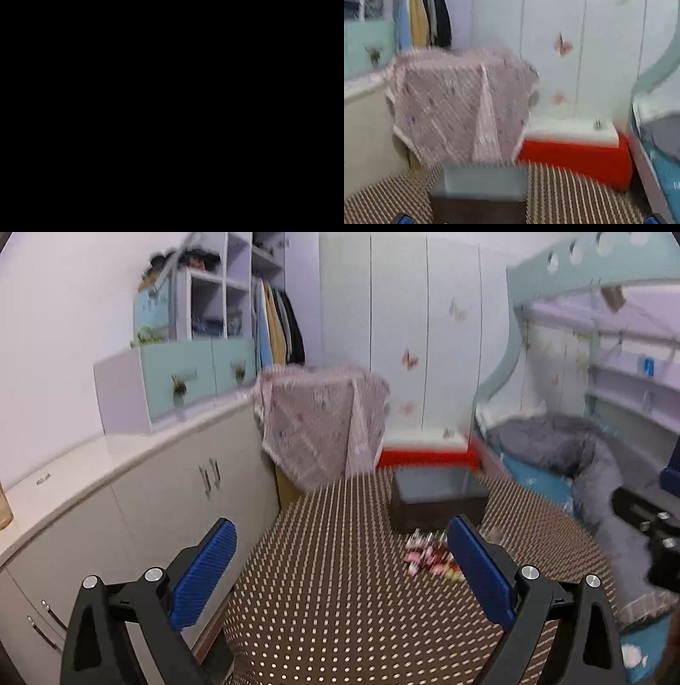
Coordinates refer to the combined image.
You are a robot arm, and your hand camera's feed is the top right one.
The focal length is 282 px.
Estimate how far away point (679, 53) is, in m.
1.590
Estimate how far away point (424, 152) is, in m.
1.289
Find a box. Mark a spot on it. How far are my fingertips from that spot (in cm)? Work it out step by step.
Where the fingertips would meet: at (528, 215), depth ≈ 12.9 cm
Box: at (480, 200), depth ≈ 37.2 cm
Ahead = object depth − fingertip depth = 37.2 − 12.9 = 24.3 cm
Right of the fingertips ≈ -6.4 cm
Down from the fingertips ≈ 4.8 cm
Total distance = √(ahead² + right² + down²) = √(24.3² + (-6.4)² + 4.8²) = 25.6 cm
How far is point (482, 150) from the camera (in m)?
1.155
